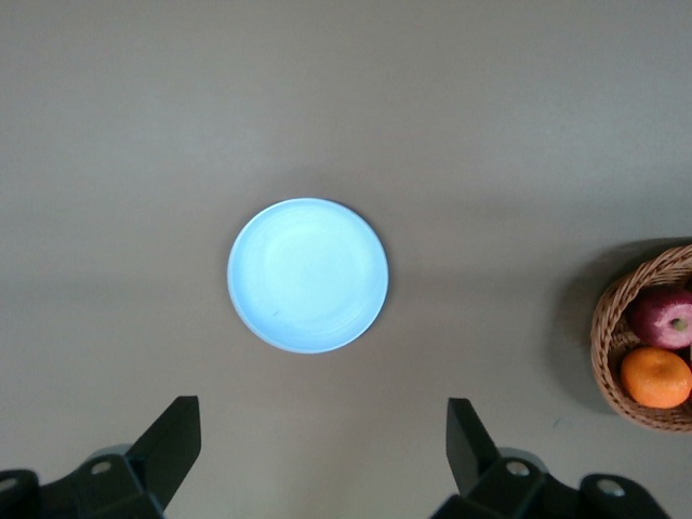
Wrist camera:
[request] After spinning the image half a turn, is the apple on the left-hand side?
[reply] Yes.
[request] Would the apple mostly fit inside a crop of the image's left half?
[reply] No.
